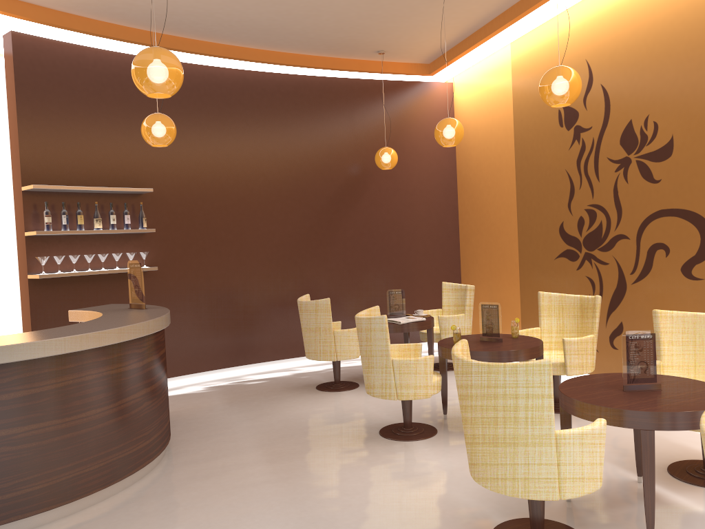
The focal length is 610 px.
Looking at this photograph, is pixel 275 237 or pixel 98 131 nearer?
pixel 98 131

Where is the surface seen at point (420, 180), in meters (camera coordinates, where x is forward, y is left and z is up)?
(8.66, -0.96, 1.19)

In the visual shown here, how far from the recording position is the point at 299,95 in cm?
799

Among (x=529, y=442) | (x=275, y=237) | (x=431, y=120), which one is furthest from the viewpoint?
(x=431, y=120)

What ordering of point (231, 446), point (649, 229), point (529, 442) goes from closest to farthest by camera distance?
point (529, 442) → point (231, 446) → point (649, 229)

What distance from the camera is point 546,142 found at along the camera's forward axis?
22.2 ft

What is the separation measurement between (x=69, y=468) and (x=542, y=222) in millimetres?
5320

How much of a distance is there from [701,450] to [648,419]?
171cm

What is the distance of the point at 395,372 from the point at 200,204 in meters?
3.78

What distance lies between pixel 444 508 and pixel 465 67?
6367 mm

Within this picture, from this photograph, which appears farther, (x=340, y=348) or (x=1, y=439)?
(x=340, y=348)

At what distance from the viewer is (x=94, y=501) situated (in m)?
3.86

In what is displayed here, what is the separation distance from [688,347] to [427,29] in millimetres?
4622

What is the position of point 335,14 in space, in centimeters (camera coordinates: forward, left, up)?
(647, 18, 265)

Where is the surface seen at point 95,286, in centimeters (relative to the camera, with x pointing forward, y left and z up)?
(655, 276, -23)

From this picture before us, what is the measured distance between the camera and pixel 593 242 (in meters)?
6.13

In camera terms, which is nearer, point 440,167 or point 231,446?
point 231,446

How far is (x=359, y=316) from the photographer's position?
16.0 feet

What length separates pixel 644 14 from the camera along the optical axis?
17.5 ft

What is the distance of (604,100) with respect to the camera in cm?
586

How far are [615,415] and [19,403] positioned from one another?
325 centimetres

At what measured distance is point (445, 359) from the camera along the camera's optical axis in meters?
5.28

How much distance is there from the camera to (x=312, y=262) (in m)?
8.10
